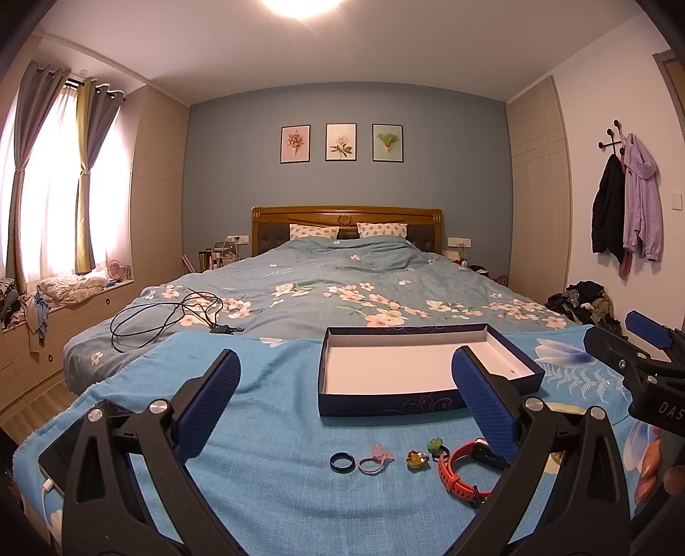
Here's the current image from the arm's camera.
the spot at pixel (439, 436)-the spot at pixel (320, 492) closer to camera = The spot at pixel (320, 492)
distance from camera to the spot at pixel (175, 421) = 5.9 cm
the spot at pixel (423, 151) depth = 227.3 cm
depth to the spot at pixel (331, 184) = 238.7 cm
